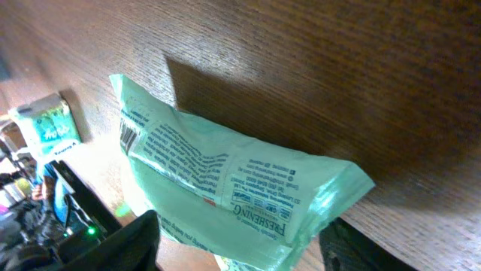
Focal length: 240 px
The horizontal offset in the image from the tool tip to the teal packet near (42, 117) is 22 cm left.
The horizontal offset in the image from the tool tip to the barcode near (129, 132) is 6 cm left.
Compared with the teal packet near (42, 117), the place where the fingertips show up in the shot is lower.
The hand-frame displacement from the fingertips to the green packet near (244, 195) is 0 cm right, 1 cm up and 0 cm forward.
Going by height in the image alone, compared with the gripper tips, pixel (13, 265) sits lower.
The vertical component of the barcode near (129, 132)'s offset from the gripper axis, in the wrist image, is 2 cm up.
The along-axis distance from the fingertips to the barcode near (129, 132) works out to 4 cm.
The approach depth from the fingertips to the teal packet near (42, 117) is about 18 cm.
